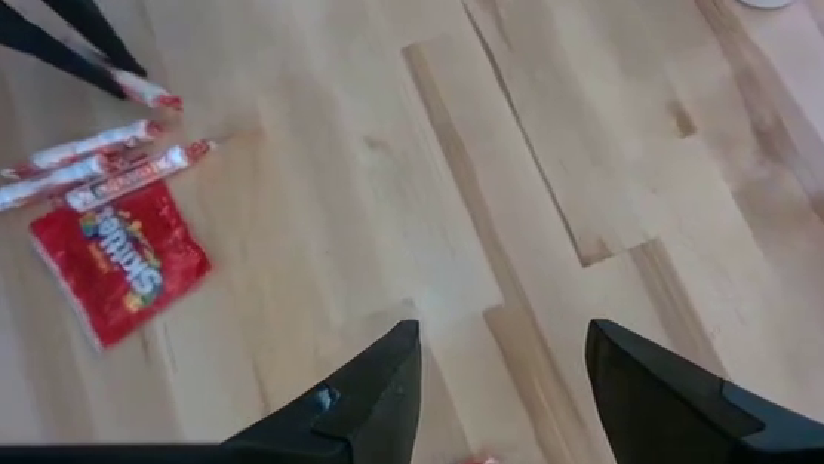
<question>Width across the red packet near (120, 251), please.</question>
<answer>Close to 7.1 centimeters.</answer>
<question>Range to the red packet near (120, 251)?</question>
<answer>25.4 centimeters.</answer>
